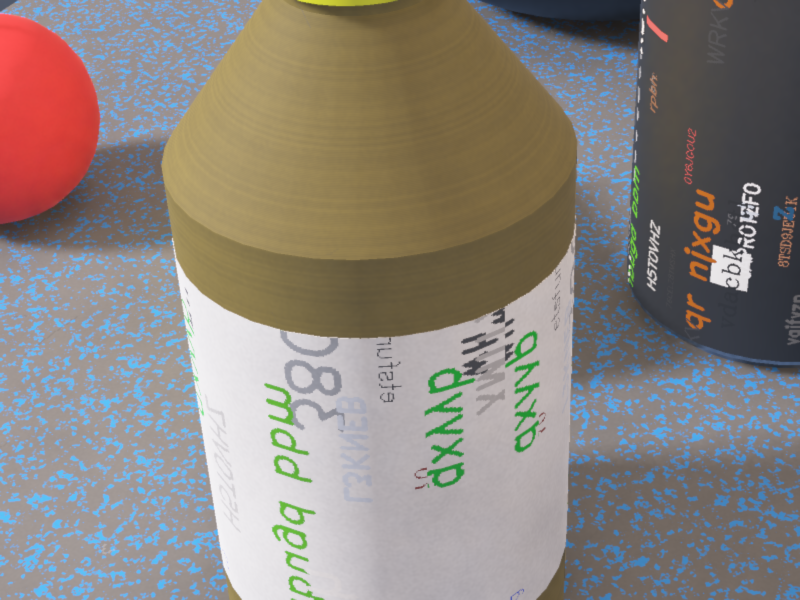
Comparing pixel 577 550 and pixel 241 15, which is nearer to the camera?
pixel 577 550

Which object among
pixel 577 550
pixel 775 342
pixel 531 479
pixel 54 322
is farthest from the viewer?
pixel 54 322

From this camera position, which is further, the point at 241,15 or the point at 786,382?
the point at 241,15

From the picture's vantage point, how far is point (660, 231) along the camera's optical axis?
35.4cm

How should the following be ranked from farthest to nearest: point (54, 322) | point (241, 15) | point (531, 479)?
point (241, 15), point (54, 322), point (531, 479)

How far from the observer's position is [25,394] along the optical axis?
36.3 cm

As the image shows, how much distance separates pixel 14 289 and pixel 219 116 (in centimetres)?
18.5

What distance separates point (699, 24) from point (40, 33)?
0.19m

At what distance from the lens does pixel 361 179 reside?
0.22m

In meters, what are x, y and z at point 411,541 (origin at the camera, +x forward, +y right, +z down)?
(0.254, 0.002, 0.041)

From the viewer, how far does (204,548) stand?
0.32 metres

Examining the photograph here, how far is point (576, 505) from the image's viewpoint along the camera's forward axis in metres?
0.32

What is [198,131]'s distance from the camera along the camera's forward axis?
0.24m

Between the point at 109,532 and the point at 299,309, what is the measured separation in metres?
0.12

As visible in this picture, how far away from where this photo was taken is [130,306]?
391 millimetres

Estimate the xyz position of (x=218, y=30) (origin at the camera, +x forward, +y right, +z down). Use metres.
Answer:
(0.527, -0.064, -0.095)

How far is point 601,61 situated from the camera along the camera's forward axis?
1.621ft

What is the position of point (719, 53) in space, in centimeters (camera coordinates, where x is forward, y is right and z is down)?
(31.6, 6.8, -5.2)

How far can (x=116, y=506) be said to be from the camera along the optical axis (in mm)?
329

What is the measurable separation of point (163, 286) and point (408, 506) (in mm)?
166

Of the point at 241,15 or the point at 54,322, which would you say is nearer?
the point at 54,322

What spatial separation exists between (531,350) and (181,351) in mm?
150

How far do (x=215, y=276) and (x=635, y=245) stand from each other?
0.16m
